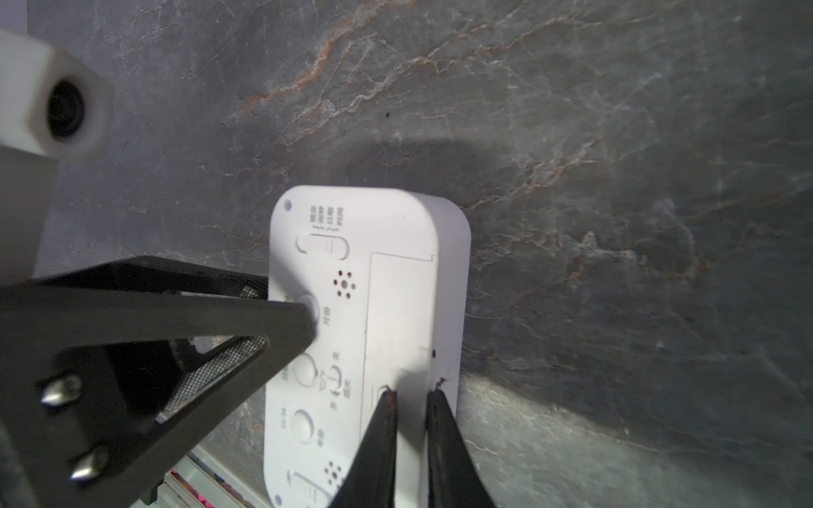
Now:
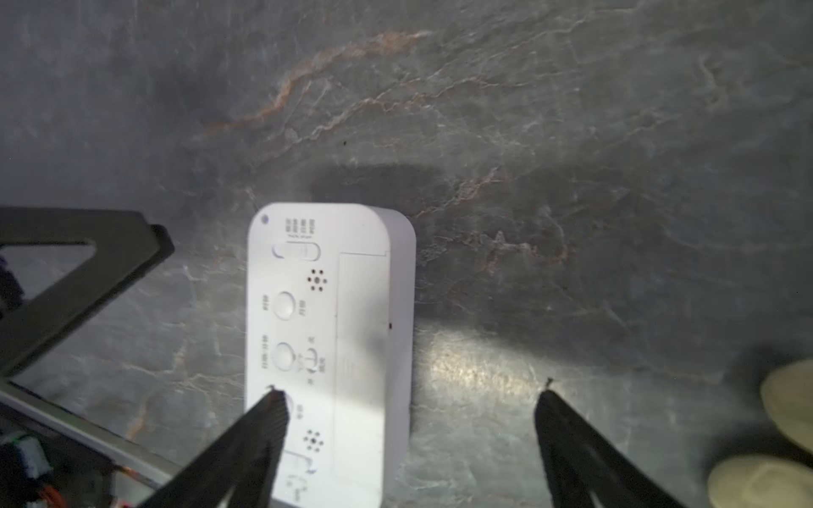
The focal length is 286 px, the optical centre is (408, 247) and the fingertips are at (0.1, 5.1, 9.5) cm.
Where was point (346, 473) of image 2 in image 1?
out of view
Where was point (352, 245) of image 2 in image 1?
[388, 243]
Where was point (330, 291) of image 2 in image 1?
[359, 300]
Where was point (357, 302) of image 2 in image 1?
[392, 316]
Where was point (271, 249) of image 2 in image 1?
[294, 241]
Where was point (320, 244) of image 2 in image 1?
[349, 240]
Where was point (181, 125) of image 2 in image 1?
[221, 101]
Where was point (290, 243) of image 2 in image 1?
[314, 235]
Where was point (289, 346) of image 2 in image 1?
[312, 360]
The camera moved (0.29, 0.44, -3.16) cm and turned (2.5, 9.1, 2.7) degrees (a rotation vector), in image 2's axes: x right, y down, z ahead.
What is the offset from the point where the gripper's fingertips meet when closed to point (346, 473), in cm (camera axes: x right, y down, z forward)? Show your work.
In image 1: out of view, so can't triangulate
Depth by eye ≈ 12.7 cm
Right of the camera ≈ -2.8 cm
Down from the camera ≈ 9.4 cm
From the fingertips = (right, down, depth) - fingertips = (-2.8, 9.4, 12.7) - (0.1, 5.1, 9.5) = (-2.9, 4.3, 3.2) cm
Between the fingers? no
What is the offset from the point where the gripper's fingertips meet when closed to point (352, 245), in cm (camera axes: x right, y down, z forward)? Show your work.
In image 1: (388, 243)
Lens distortion: small
Without the rotation = (388, 243) rotated by (-2.5, -9.1, -2.7) degrees = (342, 258)
Parallax in y = 258 - 245 = 13 px
Pixels from centre = 258 - 247 = 11 px
Depth = (focal length · move down - pixels from centre · move ahead) / parallax = (286 · 0.44 - 11 · (-3.16)) / 13 = (125.84 - (-34.76)) / 13 = 160.6 / 13 = 12.4 cm
Right of the camera = (x - centre x) · depth / focal length = (352 - 408) · 12.4 / 286 = -2.4 cm
Down from the camera = (y - centre y) · depth / focal length = (245 - 247) · 12.4 / 286 = -0.1 cm
From the fingertips = (right, down, depth) - fingertips = (-2.4, -0.1, 12.4) - (0.1, 5.1, 9.5) = (-2.5, -5.2, 2.9) cm
Between the fingers? no
